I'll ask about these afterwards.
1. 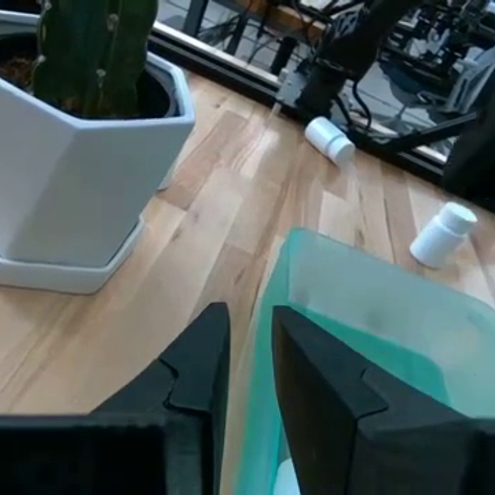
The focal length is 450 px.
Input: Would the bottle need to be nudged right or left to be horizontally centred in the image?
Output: left
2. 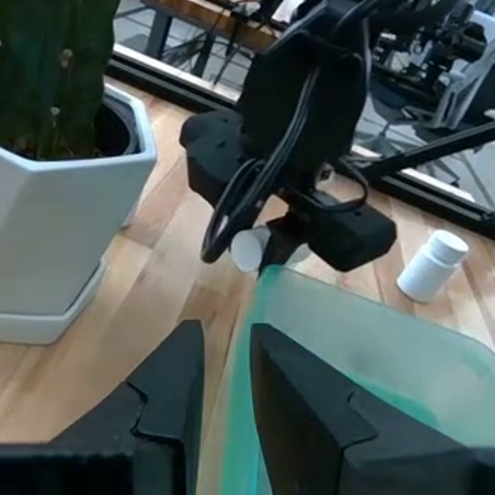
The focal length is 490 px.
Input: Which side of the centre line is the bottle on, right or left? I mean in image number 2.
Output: right
